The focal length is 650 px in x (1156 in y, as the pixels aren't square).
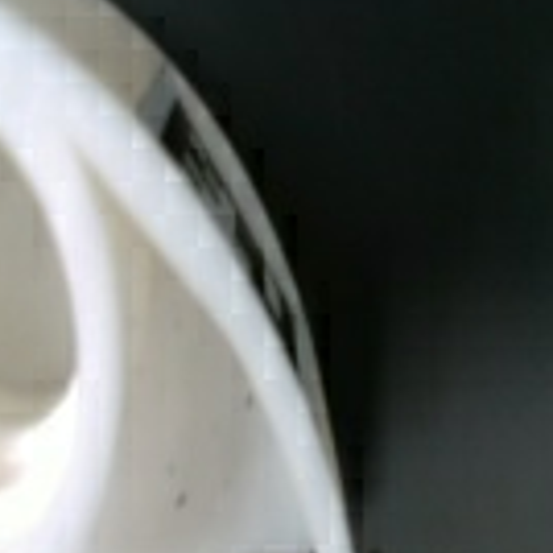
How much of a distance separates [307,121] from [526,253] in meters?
0.034

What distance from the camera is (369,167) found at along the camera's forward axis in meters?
0.090

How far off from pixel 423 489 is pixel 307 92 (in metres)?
0.038

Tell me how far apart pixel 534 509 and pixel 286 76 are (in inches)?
2.15

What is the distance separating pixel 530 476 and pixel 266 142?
51mm

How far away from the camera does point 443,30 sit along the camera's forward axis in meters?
0.088

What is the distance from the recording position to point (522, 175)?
9.2 centimetres

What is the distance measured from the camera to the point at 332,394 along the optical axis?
0.310 ft

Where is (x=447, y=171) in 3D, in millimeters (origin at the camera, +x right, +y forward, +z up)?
(24, 91, 8)

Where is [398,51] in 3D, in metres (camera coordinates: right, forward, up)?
(0.017, 0.088, 0.017)

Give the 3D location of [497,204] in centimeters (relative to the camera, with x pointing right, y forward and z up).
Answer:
(3.2, 9.3, 0.6)

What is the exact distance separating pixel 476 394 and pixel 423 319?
0.011 m

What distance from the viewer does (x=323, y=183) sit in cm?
9.0

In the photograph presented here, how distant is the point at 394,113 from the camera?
8.9 cm

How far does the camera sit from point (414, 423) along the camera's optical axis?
9.7cm

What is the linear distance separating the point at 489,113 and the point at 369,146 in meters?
0.017

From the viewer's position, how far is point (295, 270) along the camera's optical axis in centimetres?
9.1

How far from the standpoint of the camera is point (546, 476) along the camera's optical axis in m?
0.100
